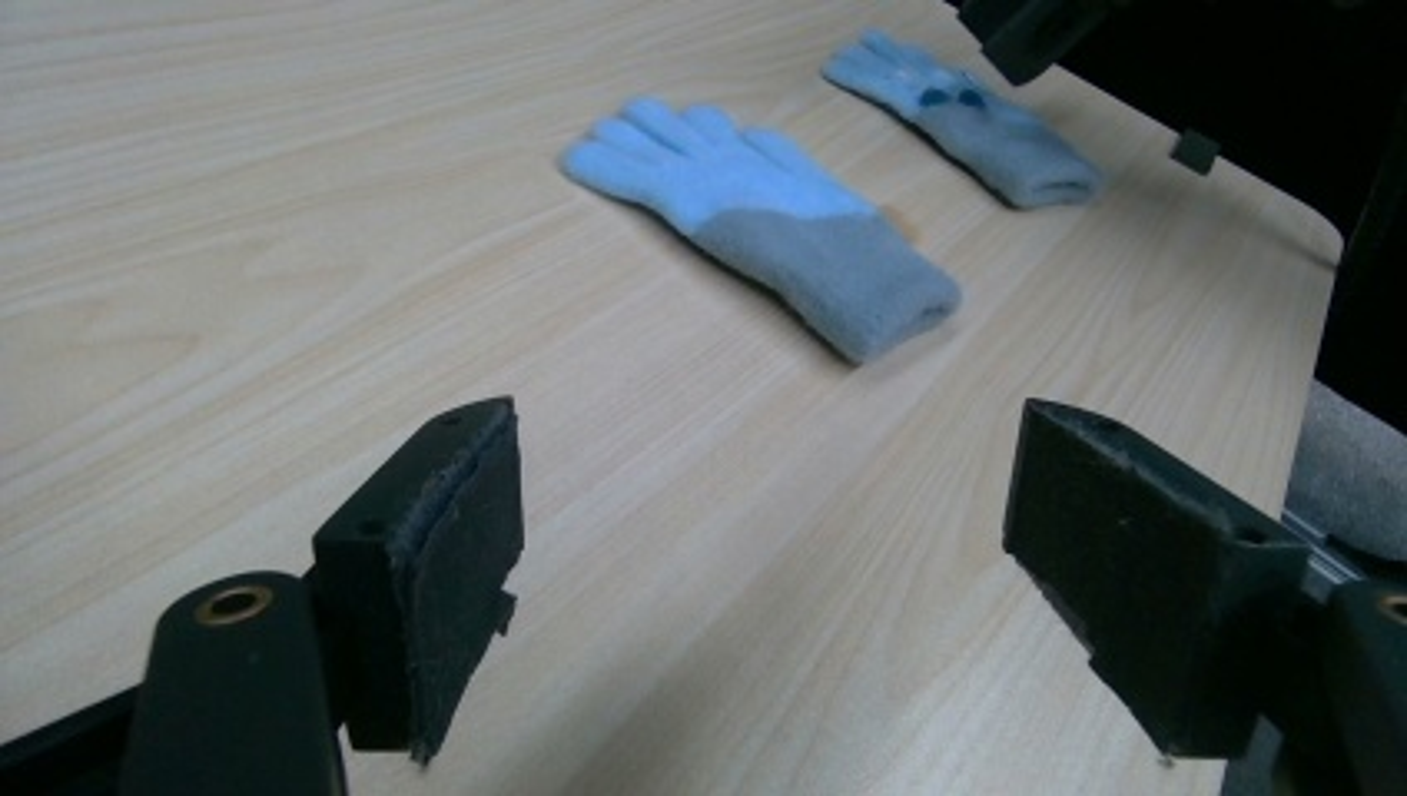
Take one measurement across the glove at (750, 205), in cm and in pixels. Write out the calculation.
True span ~ 13.2 cm
Edges: (615, 117), (935, 325)
Span in the image = sqrt((935 - 615)**2 + (325 - 117)**2) = 382 px
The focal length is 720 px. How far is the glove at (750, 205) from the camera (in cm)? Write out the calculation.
Depth = focal length * true span / span in the image = 720 * 13.2 / 382 = 24.9 cm
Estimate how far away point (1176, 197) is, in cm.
34.4
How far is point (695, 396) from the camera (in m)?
0.191
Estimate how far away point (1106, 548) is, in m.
0.080
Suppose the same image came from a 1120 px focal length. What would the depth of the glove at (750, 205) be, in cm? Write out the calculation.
Depth = focal length * true span / span in the image = 1120 * 13.2 / 382 = 38.7 cm
